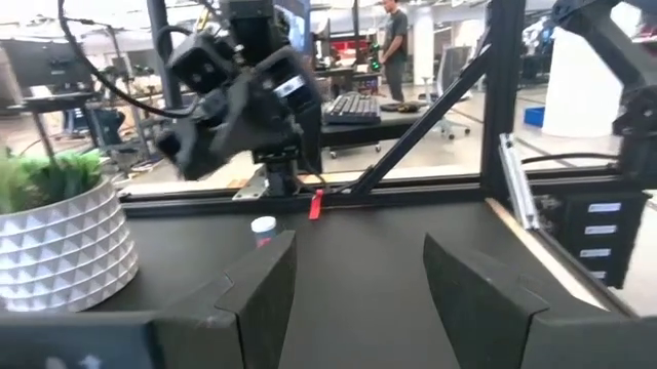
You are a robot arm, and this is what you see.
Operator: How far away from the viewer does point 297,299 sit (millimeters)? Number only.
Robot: 353
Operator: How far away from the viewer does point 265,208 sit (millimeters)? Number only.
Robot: 567
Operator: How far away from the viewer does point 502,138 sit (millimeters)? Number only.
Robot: 501
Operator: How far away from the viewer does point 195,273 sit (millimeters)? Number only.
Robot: 413
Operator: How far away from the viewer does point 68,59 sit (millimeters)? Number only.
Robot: 3372
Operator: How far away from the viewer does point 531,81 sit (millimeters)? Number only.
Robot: 4516
